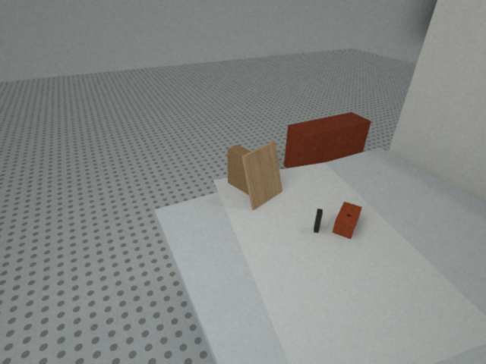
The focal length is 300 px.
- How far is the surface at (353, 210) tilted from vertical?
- 89 deg
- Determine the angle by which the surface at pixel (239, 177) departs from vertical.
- 0 deg
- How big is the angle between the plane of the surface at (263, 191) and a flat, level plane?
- 74 deg
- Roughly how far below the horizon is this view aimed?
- 34 deg
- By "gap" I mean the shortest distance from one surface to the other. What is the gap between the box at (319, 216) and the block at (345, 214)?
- 0.03 m
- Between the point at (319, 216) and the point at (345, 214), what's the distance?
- 0.08 m
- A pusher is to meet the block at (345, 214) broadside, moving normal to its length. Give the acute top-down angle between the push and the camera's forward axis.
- 60 deg
